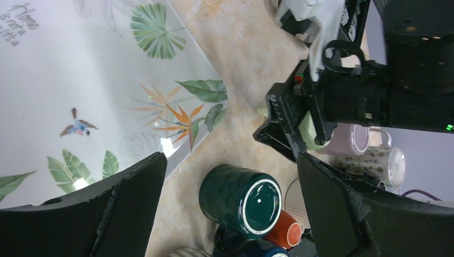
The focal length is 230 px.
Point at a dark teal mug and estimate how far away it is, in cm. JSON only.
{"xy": [240, 195], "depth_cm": 27.4}
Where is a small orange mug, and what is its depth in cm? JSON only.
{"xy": [284, 235], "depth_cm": 36.7}
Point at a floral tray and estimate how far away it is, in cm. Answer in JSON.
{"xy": [114, 93], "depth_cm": 26.3}
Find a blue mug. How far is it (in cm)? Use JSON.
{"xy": [232, 244], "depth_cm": 32.1}
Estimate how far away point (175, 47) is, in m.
0.31
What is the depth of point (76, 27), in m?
0.24
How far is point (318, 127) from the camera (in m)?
0.24
